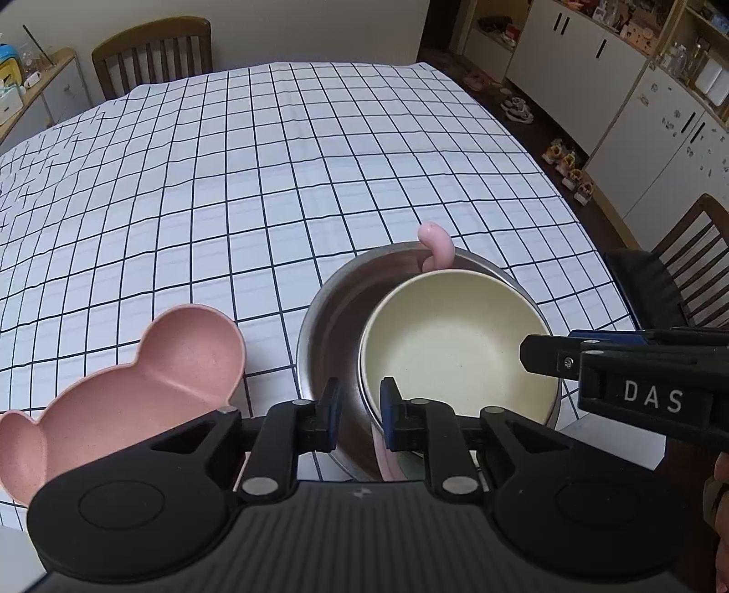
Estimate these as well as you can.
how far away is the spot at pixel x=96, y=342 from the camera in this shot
roughly 237 mm
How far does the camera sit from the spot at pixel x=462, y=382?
roughly 178 mm
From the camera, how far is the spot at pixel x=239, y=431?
roughly 89 mm
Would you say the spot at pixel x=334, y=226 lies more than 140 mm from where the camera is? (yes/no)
yes
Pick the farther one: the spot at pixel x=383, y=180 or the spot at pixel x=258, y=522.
the spot at pixel x=383, y=180
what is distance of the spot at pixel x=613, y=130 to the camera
roughly 1333 mm
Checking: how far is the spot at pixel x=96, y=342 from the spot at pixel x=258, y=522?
roughly 288 mm
